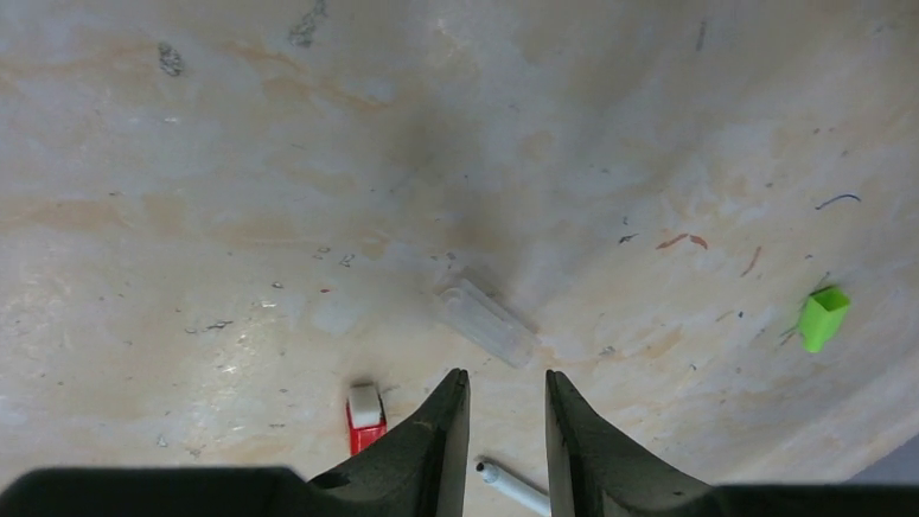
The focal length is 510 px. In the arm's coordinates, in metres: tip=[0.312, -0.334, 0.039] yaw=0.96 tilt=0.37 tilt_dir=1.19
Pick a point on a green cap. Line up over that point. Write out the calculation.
Green cap: at (825, 308)
Going straight down, the gripper lands at: (472, 291)
Error right in the image ~ 0.169 m
Error up in the image ~ -0.060 m
Image right, in the arm's axes = (cos(yaw), sin(yaw)) = (cos(0.96), sin(0.96)) = (0.574, 0.819)
Image up, in the arm's axes = (-sin(yaw), cos(yaw)) = (-0.819, 0.574)
Move = error right * image right + error up * image up = 0.169 * (0.574, 0.819) + (-0.060) * (-0.819, 0.574) = (0.146, 0.104) m
New position = tip + move = (0.312, -0.334) + (0.146, 0.104) = (0.458, -0.230) m
Length of the move = sqrt(0.146**2 + 0.104**2) = 0.179 m
Lined up before the move (within 0.02 m)? 0.179 >= 0.02, so no
